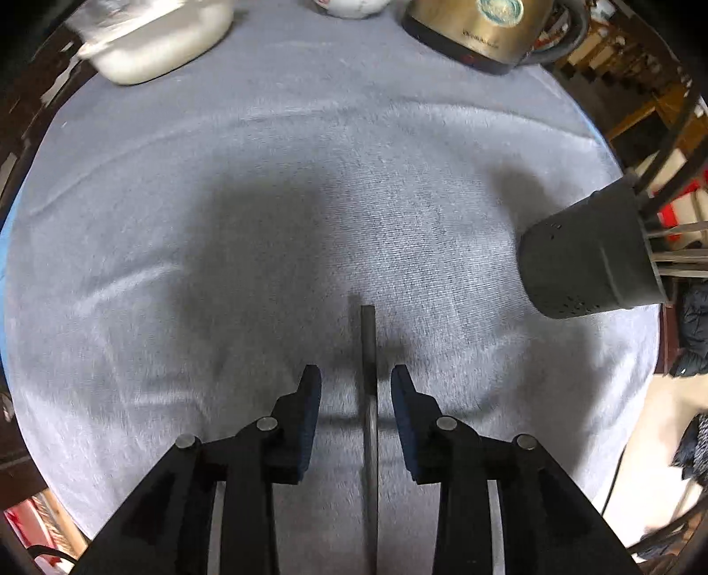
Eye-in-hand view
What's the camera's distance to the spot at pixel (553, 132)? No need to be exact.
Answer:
21 centimeters
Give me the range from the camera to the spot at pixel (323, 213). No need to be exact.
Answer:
14 centimeters
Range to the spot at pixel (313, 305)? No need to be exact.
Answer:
13 centimeters
